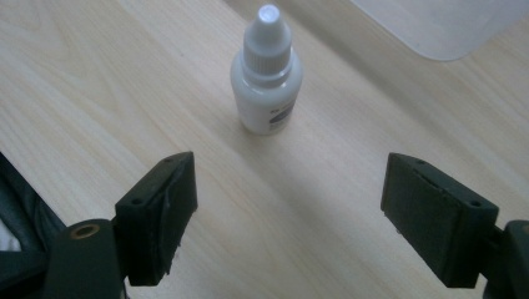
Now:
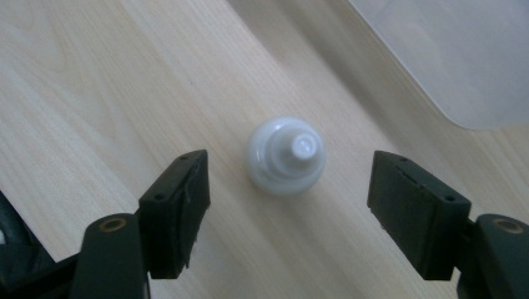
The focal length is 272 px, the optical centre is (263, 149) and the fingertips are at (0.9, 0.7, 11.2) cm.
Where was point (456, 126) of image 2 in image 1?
[428, 60]
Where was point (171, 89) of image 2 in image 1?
[164, 62]
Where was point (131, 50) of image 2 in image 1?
[126, 35]
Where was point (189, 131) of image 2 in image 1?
[184, 96]
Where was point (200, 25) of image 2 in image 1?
[184, 7]
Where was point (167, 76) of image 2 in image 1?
[160, 52]
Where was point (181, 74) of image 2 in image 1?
[172, 48]
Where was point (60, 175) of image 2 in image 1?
[70, 149]
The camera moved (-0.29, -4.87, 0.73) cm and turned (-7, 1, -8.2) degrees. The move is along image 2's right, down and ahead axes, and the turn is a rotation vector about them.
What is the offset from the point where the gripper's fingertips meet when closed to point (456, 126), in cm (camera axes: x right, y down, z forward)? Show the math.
In image 1: (428, 60)
Lens distortion: small
Corrected for the turn = (428, 60) rotated by (7, -1, 8.2) degrees = (442, 48)
Parallax in y = 48 - 126 = -78 px
Pixels from centre = 48 - 149 = -101 px
Depth = (focal length × move down - pixels from centre × move ahead) / parallax = (272 × (-4.87) - (-101) × 0.73) / (-78) = (-1324.64 - (-73.73)) / (-78) = -1250.91 / (-78) = 16.0 cm
Right of the camera = (x - centre x) × depth / focal length = (456 - 263) × 16.0 / 272 = 11.4 cm
Down from the camera = (y - centre y) × depth / focal length = (126 - 149) × 16.0 / 272 = -1.4 cm
From the fingertips = (right, down, depth) - fingertips = (11.4, -1.4, 16.0) - (0.9, 0.7, 11.2) = (10.5, -2.1, 4.8) cm
Between the fingers? no
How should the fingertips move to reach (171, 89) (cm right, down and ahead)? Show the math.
In image 1: (164, 62)
Lens distortion: small
Corrected for the turn = (164, 62) rotated by (7, -1, 8.2) degrees = (170, 8)
Parallax in y = 8 - 89 = -81 px
Pixels from centre = 8 - 149 = -141 px
Depth = (focal length × move down - pixels from centre × move ahead) / parallax = (272 × (-4.87) - (-141) × 0.73) / (-81) = (-1324.64 - (-102.93)) / (-81) = -1221.71 / (-81) = 15.1 cm
Right of the camera = (x - centre x) × depth / focal length = (171 - 263) × 15.1 / 272 = -5.1 cm
Down from the camera = (y - centre y) × depth / focal length = (89 - 149) × 15.1 / 272 = -3.3 cm
From the fingertips = (right, down, depth) - fingertips = (-5.1, -3.3, 15.1) - (0.9, 0.7, 11.2) = (-6.0, -4.0, 3.9) cm
Between the fingers? no
